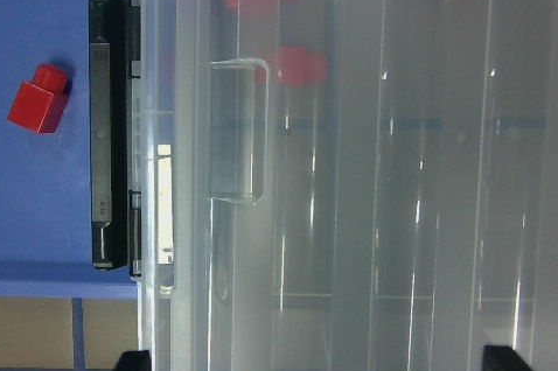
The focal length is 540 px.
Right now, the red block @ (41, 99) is 376 mm from the gripper tips.
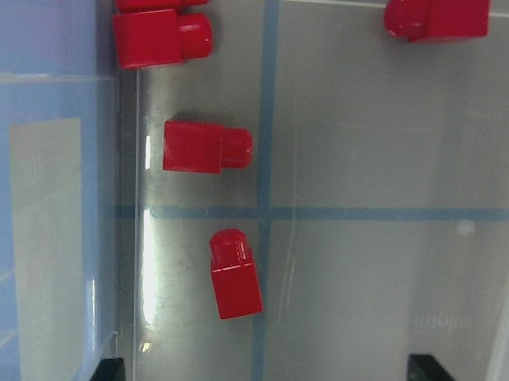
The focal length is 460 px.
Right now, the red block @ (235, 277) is 152 mm from the gripper tips.
